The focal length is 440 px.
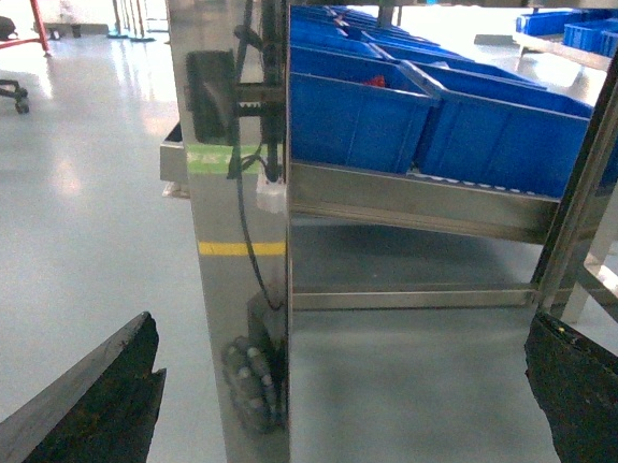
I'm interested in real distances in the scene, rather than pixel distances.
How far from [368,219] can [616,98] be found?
0.468 m

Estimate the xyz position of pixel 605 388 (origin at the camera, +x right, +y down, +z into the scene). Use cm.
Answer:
(5.3, 2.8, 7.7)

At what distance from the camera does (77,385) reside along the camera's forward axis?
0.239 ft

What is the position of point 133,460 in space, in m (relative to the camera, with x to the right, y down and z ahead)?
(-0.034, 0.045, 0.084)

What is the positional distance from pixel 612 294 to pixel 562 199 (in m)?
0.200

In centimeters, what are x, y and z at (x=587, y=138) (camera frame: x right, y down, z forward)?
(49.8, -16.8, 77.3)

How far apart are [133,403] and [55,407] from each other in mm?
18

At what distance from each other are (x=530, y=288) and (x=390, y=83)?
0.581 m

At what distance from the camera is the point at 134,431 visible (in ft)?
0.277

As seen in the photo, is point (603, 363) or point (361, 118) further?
point (361, 118)

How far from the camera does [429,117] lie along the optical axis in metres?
0.861

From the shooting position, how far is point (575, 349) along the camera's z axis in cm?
8.4

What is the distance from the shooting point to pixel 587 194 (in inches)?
30.79

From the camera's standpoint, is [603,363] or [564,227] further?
[564,227]

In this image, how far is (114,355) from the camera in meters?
0.080

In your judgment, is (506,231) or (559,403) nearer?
(559,403)

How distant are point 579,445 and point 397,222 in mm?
817

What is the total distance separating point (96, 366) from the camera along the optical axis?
7.7 centimetres

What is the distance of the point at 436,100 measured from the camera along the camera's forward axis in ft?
2.636

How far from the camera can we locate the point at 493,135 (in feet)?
2.815

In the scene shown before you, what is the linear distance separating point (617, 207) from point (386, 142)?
420mm
